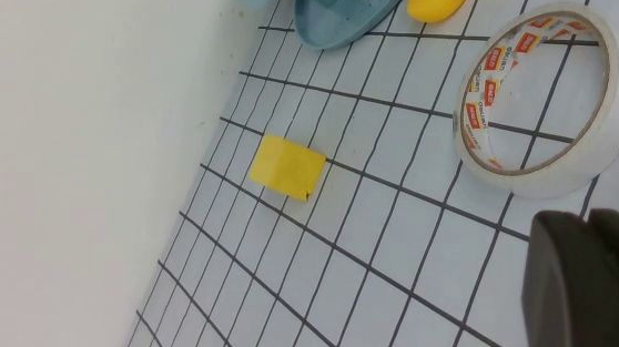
Q: If the gripper drifted off the yellow block at (286,165) and ended up over the tape roll at (549,99), which way did it drift, left or right?
A: right
Q: If the gripper drifted off the tape roll at (549,99) and ended up over the yellow block at (286,165), which way did it drift, right or left?
A: left
Q: In a top-to-bottom list of what's in the photo, would the tape roll at (549,99) be placed after the yellow block at (286,165)?
A: no
